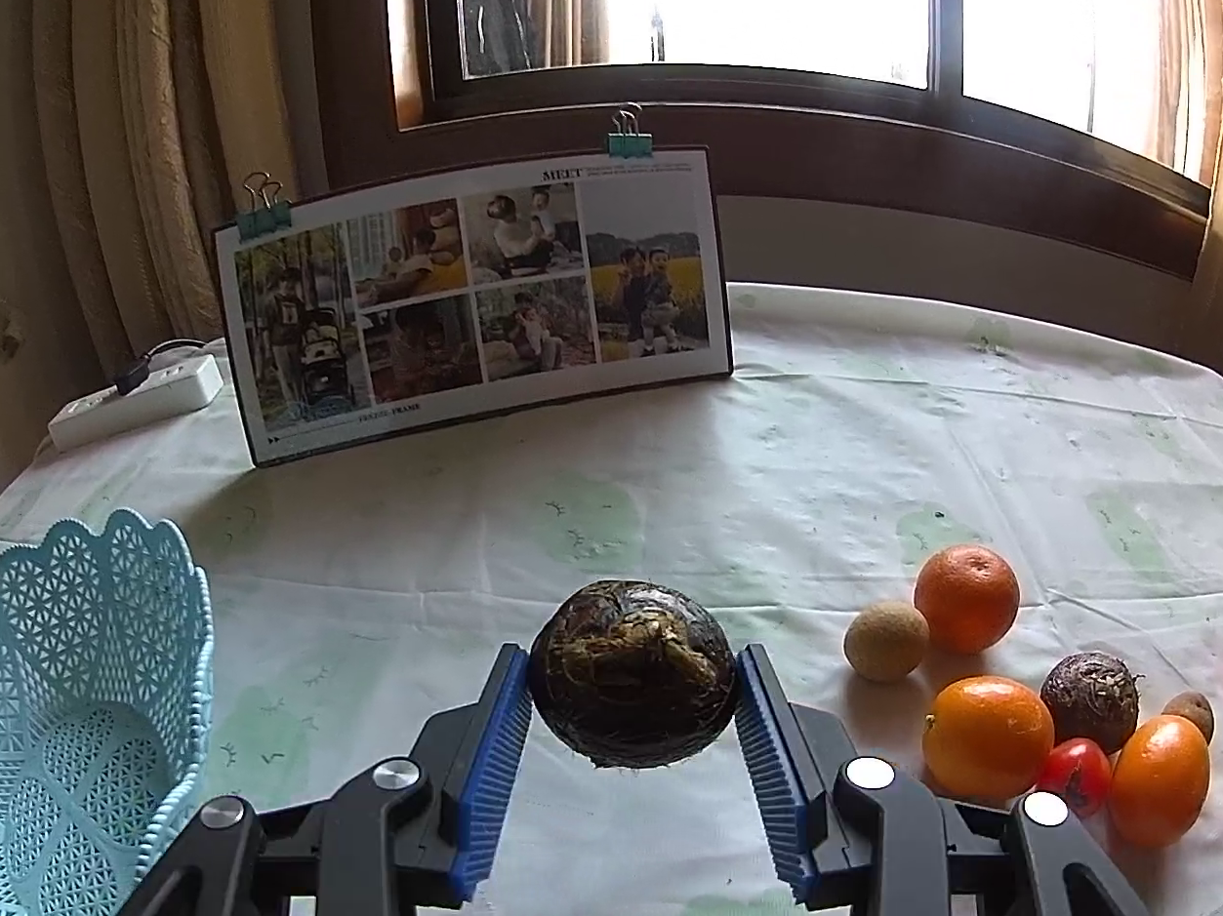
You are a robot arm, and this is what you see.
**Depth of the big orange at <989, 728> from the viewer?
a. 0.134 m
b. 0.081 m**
a

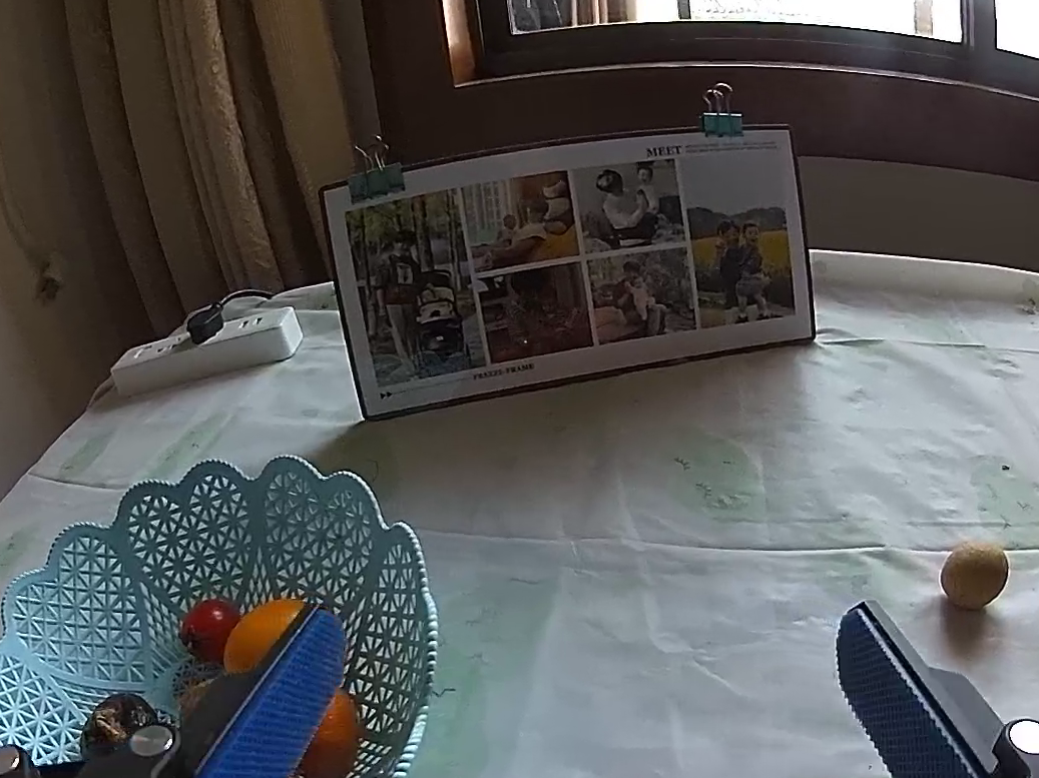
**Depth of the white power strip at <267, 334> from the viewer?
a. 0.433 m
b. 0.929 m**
a

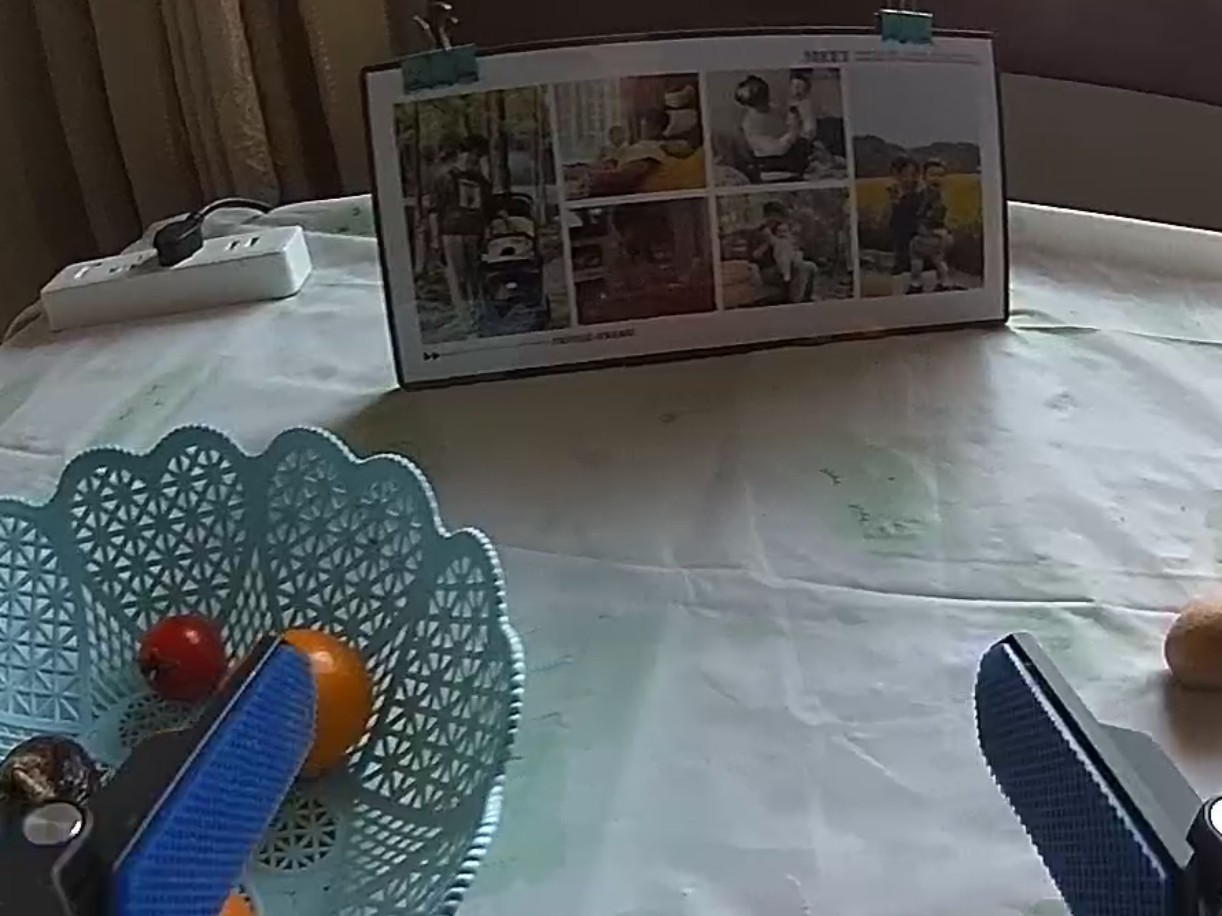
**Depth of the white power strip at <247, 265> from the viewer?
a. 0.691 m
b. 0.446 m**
b

